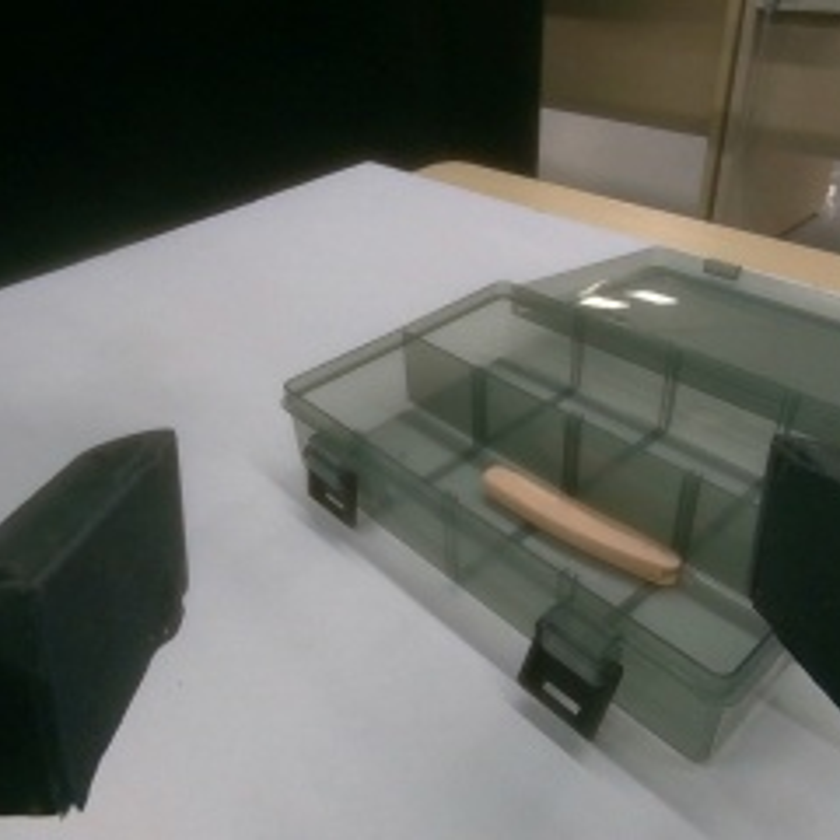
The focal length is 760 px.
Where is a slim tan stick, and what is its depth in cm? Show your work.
Position in the image: (551, 512)
Edges: (483, 477), (677, 574)
Apparent span = sqrt((677 - 483)^2 + (574 - 477)^2) = 217 px
Actual span: about 7.8 cm
Depth = focal length * actual span / apparent span = 760 * 7.8 / 217 = 27.3 cm
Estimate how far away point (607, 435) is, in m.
0.261
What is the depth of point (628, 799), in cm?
19.9
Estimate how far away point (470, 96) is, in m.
1.399
